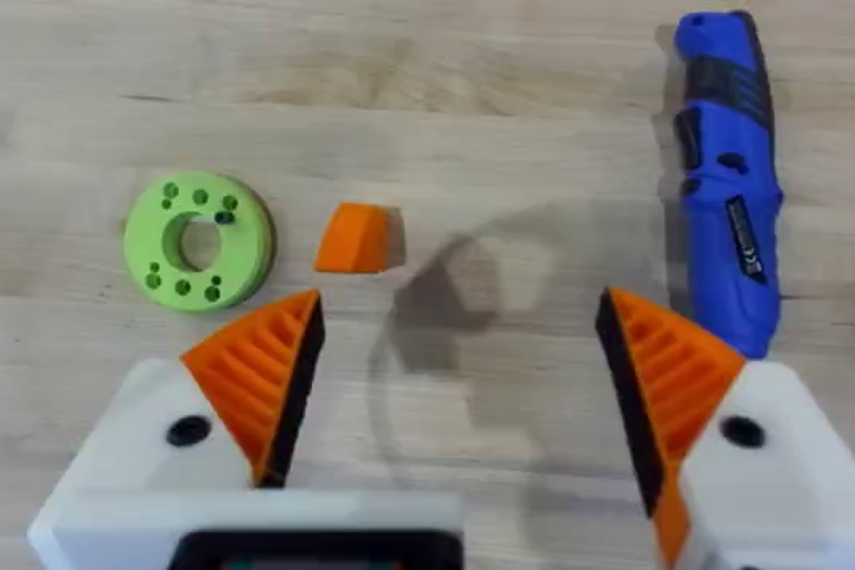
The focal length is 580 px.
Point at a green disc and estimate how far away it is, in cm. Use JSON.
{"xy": [189, 197], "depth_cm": 35.8}
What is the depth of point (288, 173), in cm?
37.5
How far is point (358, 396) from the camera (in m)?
0.376
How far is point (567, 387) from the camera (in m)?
0.368
